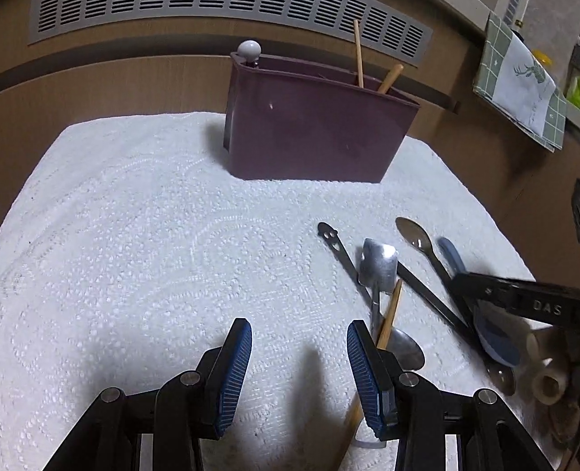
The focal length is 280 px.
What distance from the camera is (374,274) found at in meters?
0.192

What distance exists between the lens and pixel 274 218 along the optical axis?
0.732ft

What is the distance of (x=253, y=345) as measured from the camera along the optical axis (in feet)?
0.473

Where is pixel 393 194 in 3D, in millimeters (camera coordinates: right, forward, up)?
(119, 301, 49)

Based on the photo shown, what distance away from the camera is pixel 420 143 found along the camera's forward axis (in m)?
0.450

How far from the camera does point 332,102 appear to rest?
8.53 inches

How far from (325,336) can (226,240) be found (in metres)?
0.096

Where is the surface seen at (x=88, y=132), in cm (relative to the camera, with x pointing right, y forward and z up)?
(-25.5, 26.4, 13.6)

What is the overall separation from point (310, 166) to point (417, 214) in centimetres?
12.9

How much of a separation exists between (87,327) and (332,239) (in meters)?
0.188

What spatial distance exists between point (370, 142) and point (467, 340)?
8.11 inches

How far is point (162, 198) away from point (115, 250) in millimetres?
63

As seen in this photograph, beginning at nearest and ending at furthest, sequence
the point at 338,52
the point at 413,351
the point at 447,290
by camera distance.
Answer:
the point at 413,351
the point at 447,290
the point at 338,52

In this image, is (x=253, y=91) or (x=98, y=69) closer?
(x=253, y=91)

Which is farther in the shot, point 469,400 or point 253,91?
point 253,91

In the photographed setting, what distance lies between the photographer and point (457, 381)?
5.84 inches

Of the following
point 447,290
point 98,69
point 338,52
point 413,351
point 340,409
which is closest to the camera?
point 340,409

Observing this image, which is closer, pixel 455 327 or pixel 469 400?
pixel 469 400

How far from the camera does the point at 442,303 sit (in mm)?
194

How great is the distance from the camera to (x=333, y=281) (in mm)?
190

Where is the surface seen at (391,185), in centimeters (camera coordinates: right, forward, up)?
(12.1, 31.4, 6.2)

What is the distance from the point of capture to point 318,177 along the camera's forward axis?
276 millimetres

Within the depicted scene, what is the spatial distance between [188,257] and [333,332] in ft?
0.350
